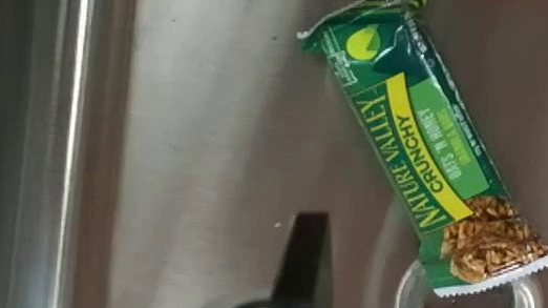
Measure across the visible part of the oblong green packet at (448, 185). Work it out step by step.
True size: about 13.2 cm
Opposite edges: (356, 1), (498, 285)
Size in the image = sqrt((498 - 356)^2 + (285 - 1)^2) = 318 px
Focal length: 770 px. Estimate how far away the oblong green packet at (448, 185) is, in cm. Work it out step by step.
Depth = focal length * true size / size in the image = 770 * 13.2 / 318 = 32.0 cm
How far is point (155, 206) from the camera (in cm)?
33.5
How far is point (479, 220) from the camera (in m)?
0.317
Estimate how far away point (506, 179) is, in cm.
33.3
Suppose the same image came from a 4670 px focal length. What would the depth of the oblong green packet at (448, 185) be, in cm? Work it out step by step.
Depth = focal length * true size / size in the image = 4670 * 13.2 / 318 = 193.8 cm
